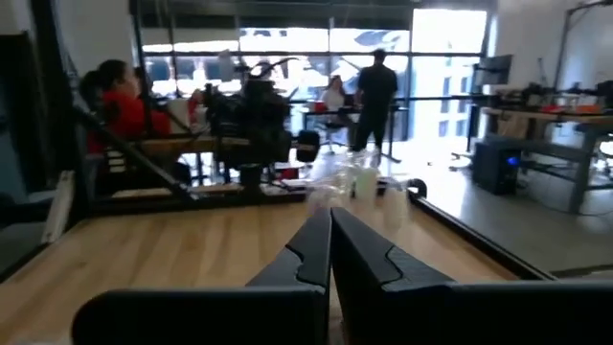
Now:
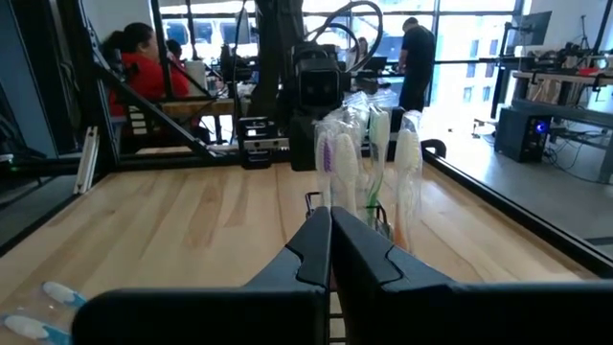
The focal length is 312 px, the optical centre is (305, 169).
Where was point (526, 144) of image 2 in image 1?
[500, 177]
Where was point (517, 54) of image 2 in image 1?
[486, 92]
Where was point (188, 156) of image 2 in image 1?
[167, 199]
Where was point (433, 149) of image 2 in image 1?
[415, 189]
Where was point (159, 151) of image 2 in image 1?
[137, 194]
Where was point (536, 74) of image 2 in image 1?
[505, 111]
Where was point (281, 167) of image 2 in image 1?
[264, 210]
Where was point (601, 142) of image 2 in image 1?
[569, 174]
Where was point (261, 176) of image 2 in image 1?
[244, 221]
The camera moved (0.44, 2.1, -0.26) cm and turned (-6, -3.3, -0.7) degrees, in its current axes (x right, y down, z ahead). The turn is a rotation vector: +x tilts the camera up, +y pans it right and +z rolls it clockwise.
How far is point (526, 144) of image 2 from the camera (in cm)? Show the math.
In image 1: (500, 177)
Lens distortion: small
Without the rotation = (500, 177) rotated by (6, 3.3, 0.7) degrees = (527, 147)
Shift in y = 147 - 144 = 3 px, too small to triangulate
Depth ≈ 292.8 cm
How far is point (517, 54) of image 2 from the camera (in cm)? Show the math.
In image 1: (486, 92)
Lens distortion: small
Without the rotation = (486, 92) rotated by (6, 3.3, 0.7) degrees = (519, 55)
Shift in x = 519 - 517 = 2 px, too small to triangulate
Depth ≈ 354.3 cm
